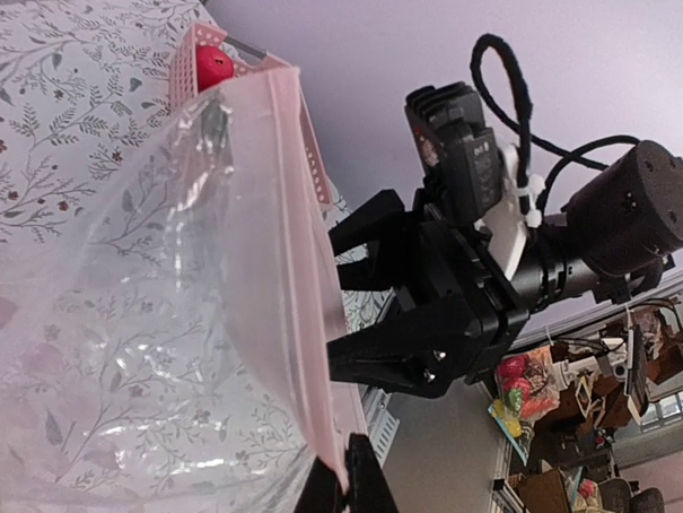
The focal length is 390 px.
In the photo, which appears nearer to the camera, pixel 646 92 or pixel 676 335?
pixel 646 92

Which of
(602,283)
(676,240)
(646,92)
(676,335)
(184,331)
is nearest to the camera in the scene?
(676,240)

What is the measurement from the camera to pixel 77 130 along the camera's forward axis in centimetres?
35.3

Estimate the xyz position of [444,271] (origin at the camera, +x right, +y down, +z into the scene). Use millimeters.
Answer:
(49, 7, 178)

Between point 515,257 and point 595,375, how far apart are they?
4329mm

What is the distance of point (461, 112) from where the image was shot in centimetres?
12.7

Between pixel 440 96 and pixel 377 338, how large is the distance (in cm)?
10.1

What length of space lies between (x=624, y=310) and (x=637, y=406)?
0.793 ft

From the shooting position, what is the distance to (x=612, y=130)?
521 millimetres

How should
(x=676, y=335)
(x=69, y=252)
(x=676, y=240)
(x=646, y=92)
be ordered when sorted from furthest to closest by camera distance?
1. (x=676, y=335)
2. (x=646, y=92)
3. (x=69, y=252)
4. (x=676, y=240)

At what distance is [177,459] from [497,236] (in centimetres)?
33.4

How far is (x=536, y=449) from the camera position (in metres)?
3.13

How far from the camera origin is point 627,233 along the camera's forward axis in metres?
0.15

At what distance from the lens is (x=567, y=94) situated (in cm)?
52.7

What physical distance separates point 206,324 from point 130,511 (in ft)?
0.70

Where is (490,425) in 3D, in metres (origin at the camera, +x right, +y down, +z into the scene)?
(0.352, 0.401, 0.808)

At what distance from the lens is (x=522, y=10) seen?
49.2 centimetres

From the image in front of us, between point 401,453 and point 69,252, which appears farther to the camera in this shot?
point 401,453

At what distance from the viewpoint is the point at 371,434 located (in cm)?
51.3

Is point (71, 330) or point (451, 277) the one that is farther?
point (71, 330)

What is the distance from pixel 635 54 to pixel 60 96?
2.724ft

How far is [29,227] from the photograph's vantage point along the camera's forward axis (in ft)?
0.93

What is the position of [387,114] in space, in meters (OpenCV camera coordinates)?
(0.084, -0.259, 0.669)
